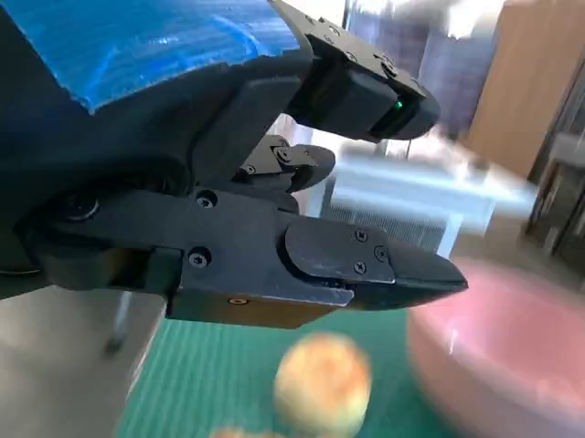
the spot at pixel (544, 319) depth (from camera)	354 mm
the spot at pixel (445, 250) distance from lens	1423 mm
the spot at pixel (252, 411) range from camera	270 mm
